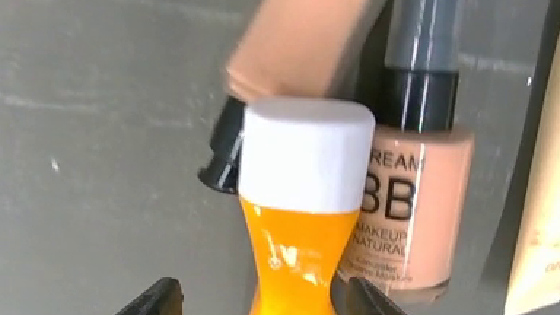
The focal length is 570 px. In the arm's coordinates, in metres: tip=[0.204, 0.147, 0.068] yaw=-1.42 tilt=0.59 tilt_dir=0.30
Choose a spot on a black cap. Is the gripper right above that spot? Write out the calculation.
Black cap: at (220, 175)
Spot straight below the gripper: (268, 265)
Gap right in the picture ≈ -0.017 m
Gap up in the picture ≈ 0.022 m
Picture right, in the arm's axes = (cos(yaw), sin(yaw)) = (cos(-1.42), sin(-1.42)) = (0.150, -0.989)
Picture up, in the arm's axes = (-sin(yaw), cos(yaw)) = (0.989, 0.150)
Move = gap right × picture right + gap up × picture up = -0.017 × (0.150, -0.989) + 0.022 × (0.989, 0.150) = (0.019, 0.020) m
New position = tip + move = (0.204, 0.147) + (0.019, 0.020) = (0.223, 0.167) m
Distance to move = √(0.019² + 0.020²) = 0.028 m
Lined up (within 0.02 m)? 0.028 ≥ 0.02, so no
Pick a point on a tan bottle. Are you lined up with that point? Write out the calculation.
Tan bottle: at (401, 245)
Spot straight below the gripper: (268, 265)
Gap right in the picture ≈ 0.037 m
Gap up in the picture ≈ 0.006 m
Picture right, in the arm's axes = (cos(yaw), sin(yaw)) = (cos(-1.42), sin(-1.42)) = (0.150, -0.989)
Picture up, in the arm's axes = (-sin(yaw), cos(yaw)) = (0.989, 0.150)
Move = gap right × picture right + gap up × picture up = 0.037 × (0.150, -0.989) + 0.006 × (0.989, 0.150) = (0.011, -0.036) m
New position = tip + move = (0.204, 0.147) + (0.011, -0.036) = (0.215, 0.111) m
Distance to move = √(0.011² + (-0.036)²) = 0.038 m
Lined up (within 0.02 m)? 0.038 ≥ 0.02, so no
